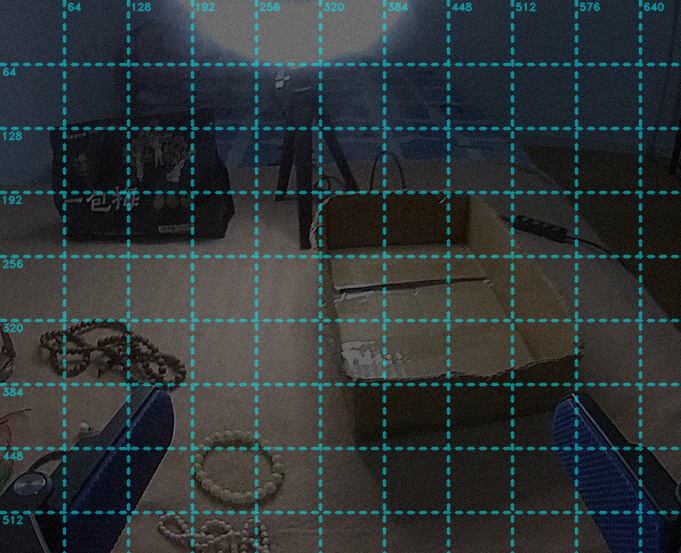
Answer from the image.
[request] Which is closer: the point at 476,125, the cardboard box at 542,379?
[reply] the cardboard box at 542,379
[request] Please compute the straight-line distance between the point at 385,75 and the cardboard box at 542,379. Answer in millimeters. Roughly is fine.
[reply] around 1422 mm
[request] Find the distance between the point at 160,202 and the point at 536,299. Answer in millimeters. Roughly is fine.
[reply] around 426 mm
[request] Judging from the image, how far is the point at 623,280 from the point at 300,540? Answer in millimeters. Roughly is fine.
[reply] around 433 mm
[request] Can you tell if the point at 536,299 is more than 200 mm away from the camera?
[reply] yes
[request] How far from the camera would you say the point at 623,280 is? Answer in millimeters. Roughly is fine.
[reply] around 453 mm
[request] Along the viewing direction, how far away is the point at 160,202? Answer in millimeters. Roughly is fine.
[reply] around 519 mm
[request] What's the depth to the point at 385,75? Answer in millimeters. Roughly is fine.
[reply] around 1480 mm
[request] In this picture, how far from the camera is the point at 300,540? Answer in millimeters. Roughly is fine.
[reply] around 244 mm
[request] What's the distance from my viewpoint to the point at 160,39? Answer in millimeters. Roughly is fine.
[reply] around 1088 mm
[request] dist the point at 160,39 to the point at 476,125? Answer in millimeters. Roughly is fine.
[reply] around 878 mm
